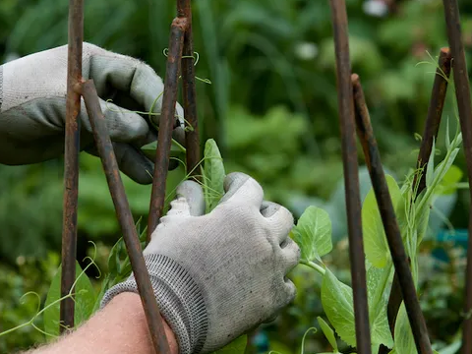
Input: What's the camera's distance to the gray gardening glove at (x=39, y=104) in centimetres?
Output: 126.2 cm
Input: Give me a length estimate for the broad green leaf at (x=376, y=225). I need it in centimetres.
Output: 7.2 cm
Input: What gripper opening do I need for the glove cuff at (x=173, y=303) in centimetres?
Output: 8.4 cm
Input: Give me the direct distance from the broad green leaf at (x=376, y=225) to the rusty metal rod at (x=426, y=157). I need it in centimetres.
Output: 9.3 cm
